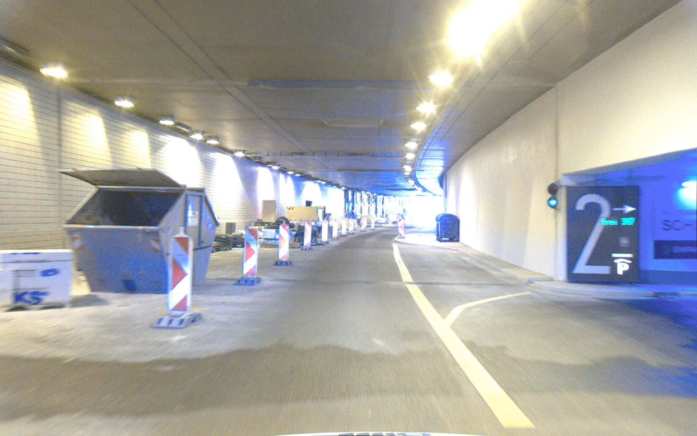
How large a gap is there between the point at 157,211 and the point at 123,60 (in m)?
3.47

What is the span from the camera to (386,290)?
39.7ft

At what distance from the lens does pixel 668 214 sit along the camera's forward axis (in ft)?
42.9

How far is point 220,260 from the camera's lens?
18958 mm

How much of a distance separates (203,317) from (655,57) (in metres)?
7.84

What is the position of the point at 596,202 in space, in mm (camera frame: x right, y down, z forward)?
(5324, -261, 12894)

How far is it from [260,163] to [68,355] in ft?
97.8

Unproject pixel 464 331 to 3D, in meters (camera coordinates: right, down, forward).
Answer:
(1.52, 1.54, 8.12)

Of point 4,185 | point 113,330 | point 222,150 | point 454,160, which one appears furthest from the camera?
point 454,160

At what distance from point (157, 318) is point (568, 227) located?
9.08 meters

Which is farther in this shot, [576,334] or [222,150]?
[222,150]

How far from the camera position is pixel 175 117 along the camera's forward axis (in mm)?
18999

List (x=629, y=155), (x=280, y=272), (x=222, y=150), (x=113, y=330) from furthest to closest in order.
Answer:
(x=222, y=150)
(x=280, y=272)
(x=629, y=155)
(x=113, y=330)

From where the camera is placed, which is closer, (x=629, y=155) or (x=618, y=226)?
(x=629, y=155)

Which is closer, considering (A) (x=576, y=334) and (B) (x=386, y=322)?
(A) (x=576, y=334)

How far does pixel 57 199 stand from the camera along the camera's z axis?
13.7 m

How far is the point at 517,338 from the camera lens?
7.59 m

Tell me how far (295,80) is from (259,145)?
44.8 feet

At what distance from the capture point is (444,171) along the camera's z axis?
4087 cm

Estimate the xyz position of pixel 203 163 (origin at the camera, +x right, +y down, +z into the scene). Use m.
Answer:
(-6.50, -2.09, 25.19)

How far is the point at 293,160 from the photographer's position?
1347 inches

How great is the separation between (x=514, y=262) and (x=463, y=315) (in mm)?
9290

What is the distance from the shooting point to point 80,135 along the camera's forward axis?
14.9 meters
